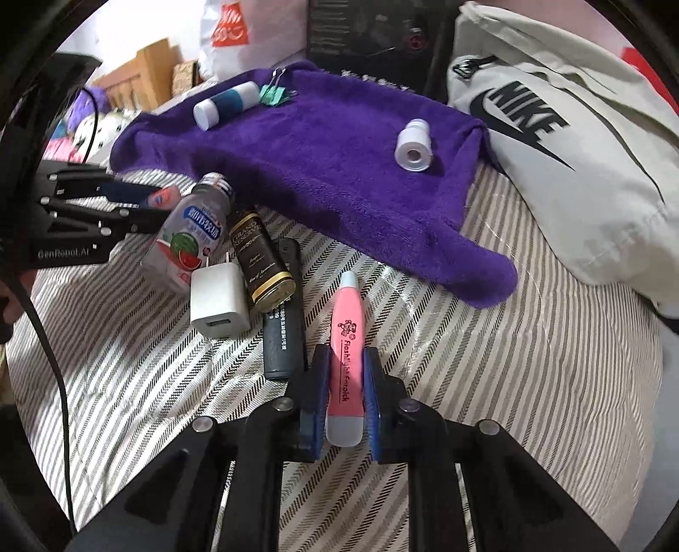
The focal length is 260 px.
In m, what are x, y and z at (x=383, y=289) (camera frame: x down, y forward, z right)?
(0.001, 0.146, 0.022)

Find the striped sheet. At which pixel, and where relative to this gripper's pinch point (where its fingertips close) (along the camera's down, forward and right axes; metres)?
(531, 382), offset (0.021, -0.007, 0.113)

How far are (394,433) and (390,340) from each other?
6.9 cm

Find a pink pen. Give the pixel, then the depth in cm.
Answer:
(348,340), 11.9 cm

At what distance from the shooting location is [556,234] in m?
0.166

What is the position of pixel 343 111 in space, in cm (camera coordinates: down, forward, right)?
(-20.2, 24.8, -0.2)

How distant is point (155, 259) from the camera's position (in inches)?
4.32

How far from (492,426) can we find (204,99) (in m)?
0.404

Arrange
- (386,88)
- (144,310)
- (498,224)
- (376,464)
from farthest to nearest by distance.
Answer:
(386,88)
(498,224)
(144,310)
(376,464)

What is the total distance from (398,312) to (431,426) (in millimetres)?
81

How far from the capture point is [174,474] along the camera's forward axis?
43 millimetres

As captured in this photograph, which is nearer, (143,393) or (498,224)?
(143,393)

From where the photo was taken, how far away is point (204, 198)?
0.448 ft

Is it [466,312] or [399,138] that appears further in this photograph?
[399,138]

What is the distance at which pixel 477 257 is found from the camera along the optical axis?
11.4 centimetres

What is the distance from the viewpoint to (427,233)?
4.66 inches

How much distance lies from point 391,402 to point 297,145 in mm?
217

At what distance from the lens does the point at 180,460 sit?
4.7 cm

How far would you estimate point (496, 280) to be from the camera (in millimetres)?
118
